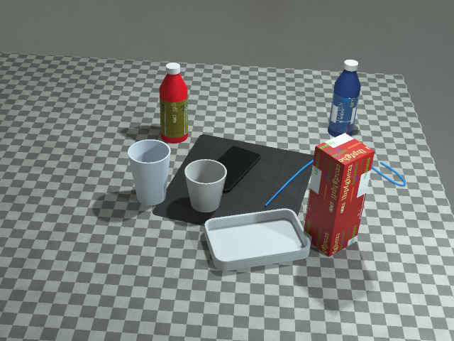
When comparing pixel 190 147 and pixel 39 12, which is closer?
pixel 190 147

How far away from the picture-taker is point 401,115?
1.541 metres

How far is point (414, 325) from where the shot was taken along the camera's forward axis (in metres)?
1.008

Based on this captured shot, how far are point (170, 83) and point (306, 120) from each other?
1.189 feet

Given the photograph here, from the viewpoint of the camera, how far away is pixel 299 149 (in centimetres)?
140.5

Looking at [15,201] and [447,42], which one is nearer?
[15,201]

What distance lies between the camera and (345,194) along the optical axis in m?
1.056

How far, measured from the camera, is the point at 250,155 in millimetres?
1363

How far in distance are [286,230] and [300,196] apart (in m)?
0.114

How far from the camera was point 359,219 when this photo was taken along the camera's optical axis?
3.706 ft

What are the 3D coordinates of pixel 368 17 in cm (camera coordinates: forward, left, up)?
(399.6, -89.9, 97.2)

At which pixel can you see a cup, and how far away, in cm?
(205, 192), 117.8 cm

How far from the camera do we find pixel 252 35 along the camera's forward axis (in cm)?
371.7

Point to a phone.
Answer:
(237, 165)

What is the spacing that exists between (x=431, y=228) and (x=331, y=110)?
37.0cm

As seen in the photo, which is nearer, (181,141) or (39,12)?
(181,141)

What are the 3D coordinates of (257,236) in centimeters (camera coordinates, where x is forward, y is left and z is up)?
(116.0, -5.6, -12.2)

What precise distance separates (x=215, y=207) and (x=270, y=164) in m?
0.199

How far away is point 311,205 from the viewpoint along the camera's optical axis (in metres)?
1.117
